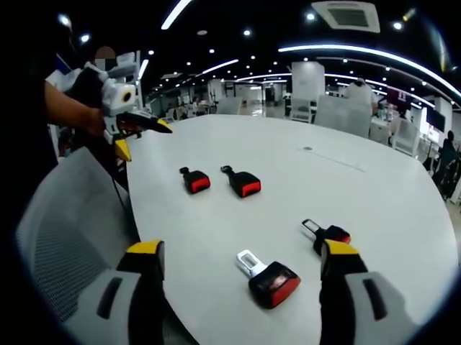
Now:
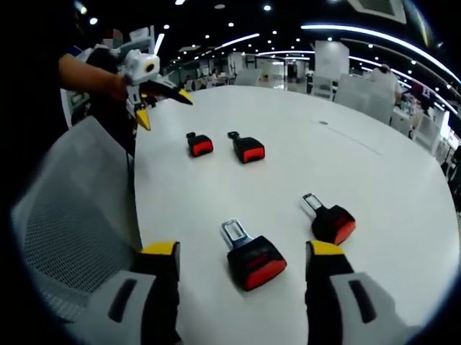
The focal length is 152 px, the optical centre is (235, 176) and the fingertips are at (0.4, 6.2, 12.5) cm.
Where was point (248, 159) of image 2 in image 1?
[246, 193]
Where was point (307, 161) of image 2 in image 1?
[300, 189]
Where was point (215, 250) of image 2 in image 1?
[234, 280]
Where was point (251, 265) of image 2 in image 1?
[271, 286]
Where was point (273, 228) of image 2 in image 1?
[280, 254]
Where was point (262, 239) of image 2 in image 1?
[276, 264]
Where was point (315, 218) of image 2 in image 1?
[316, 240]
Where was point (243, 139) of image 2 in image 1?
[238, 174]
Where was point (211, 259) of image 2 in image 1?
[231, 288]
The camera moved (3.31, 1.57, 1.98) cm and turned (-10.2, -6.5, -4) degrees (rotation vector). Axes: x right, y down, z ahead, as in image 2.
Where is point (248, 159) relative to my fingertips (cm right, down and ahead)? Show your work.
Same point in image 1: (246, 193)
Lens distortion: small
Without the rotation = (246, 193) rotated by (10.2, 6.5, 4) degrees = (263, 167)
Disparity in x = 263 - 248 = 15 px
Pixels from centre = 263 - 235 = 28 px
Depth = (focal length × move right - pixels from centre × move ahead) / disparity = (152 × 3.31 - 28 × 1.98) / 15 = (503.12 - 55.44) / 15 = 447.68 / 15 = 29.8 cm
Right of the camera = (x - centre x) × depth / focal length = (248 - 235) × 29.8 / 152 = 2.5 cm
Down from the camera = (y - centre y) × depth / focal length = (159 - 176) × 29.8 / 152 = -3.3 cm
Offset = (right, down, depth) - fingertips = (2.5, -3.3, 29.8) - (0.4, 6.2, 12.5) = (2.1, -9.5, 17.3) cm
Between the fingers? no
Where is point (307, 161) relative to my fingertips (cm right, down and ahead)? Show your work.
Same point in image 1: (300, 189)
Lens distortion: too large to triangulate
Depth ≈ 29.1 cm
Right of the camera ≈ 15.0 cm
Down from the camera ≈ -3.1 cm
Offset = (right, down, depth) - fingertips = (15.0, -3.1, 29.1) - (0.4, 6.2, 12.5) = (14.6, -9.3, 16.6) cm
Between the fingers? no
